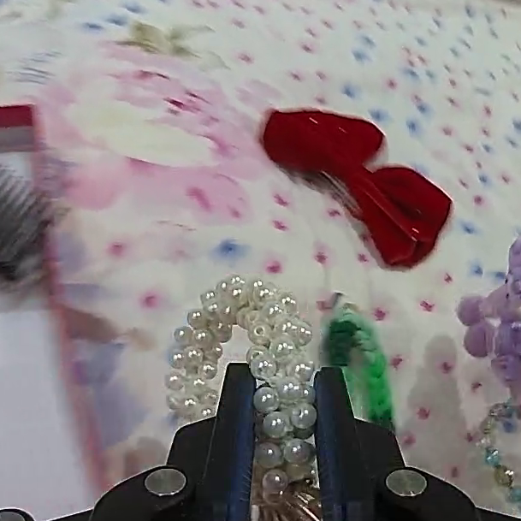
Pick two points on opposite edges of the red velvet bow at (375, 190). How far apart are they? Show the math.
Actual size: about 12.4 cm
Edges: (290, 111), (434, 245)
Apparent size = sqrt((434 - 290)^2 + (245 - 111)^2) = 197 px
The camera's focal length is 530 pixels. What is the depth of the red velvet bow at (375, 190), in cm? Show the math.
Depth = focal length * actual size / apparent size = 530 * 12.4 / 197 = 33.4 cm
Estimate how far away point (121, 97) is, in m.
0.30
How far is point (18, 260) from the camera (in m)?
0.20
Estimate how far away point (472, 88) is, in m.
0.42
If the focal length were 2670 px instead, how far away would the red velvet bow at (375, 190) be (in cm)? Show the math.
Depth = focal length * actual size / apparent size = 2670 * 12.4 / 197 = 168.1 cm
